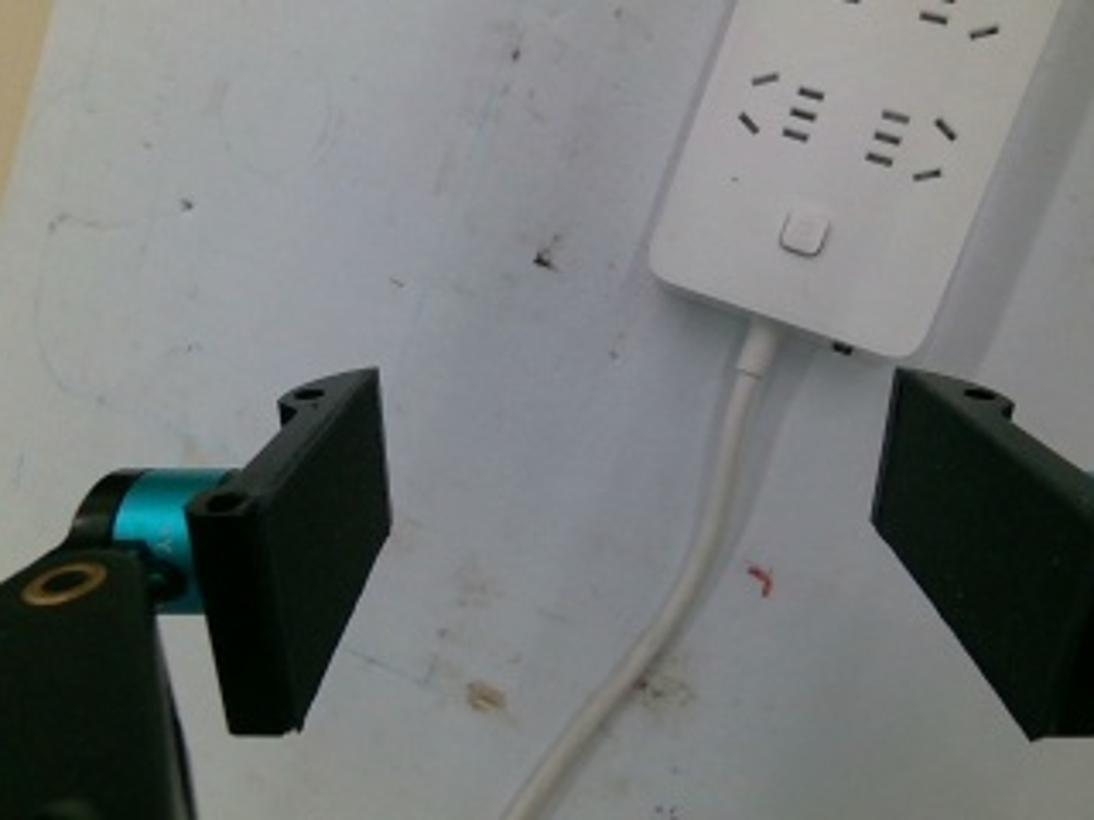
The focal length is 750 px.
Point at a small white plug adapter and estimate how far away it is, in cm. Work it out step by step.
Pixel: (866, 90)
Edges: (705, 85), (985, 186)
Size in pixels = √((985 − 705)² + (186 − 85)²) = 298 px
True size ≈ 8.6 cm
Distance = focal length × true size / size in pixels = 750 × 8.6 / 298 = 21.6 cm
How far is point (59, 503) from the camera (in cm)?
32.2
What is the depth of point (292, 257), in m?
0.292
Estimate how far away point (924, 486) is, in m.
0.110
